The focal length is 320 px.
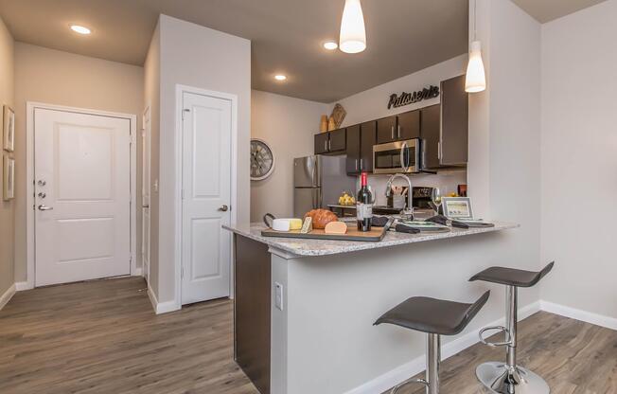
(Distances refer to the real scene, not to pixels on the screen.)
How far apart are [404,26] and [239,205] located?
245 cm

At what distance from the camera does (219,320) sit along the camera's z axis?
2818mm

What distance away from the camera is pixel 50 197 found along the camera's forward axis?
378 centimetres

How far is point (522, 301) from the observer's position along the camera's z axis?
2.94m

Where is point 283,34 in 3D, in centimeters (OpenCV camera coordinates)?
(-26, -169, 335)

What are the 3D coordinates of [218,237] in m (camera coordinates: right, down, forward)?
(-0.93, 0.42, 3.32)

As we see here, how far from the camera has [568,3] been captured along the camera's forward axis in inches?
109

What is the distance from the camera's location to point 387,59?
394cm

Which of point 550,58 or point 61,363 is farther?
point 550,58

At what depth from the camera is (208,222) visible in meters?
3.26

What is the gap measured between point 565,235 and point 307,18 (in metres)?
3.16

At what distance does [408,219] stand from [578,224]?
183cm

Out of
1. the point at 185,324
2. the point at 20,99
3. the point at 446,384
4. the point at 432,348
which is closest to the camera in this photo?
the point at 432,348

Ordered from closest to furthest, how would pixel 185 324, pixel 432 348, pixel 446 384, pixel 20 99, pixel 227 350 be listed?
pixel 432 348 < pixel 446 384 < pixel 227 350 < pixel 185 324 < pixel 20 99

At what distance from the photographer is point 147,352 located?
2254mm

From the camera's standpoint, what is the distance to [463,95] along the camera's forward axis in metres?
2.72

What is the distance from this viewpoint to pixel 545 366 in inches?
83.3

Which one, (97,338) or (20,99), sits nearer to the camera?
(97,338)

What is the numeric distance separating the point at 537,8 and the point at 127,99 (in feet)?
15.1

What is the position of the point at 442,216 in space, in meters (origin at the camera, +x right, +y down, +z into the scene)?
(0.95, 0.14, 2.28)

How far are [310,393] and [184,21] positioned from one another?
10.7 feet

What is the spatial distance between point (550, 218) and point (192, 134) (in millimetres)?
3554

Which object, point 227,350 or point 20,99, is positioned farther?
point 20,99
